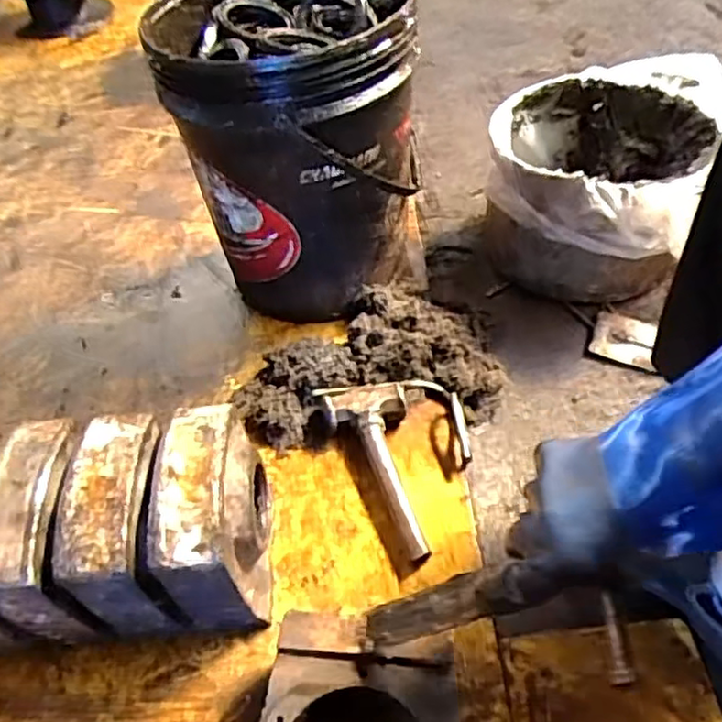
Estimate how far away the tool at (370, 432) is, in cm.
75.6
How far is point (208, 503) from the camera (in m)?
0.595
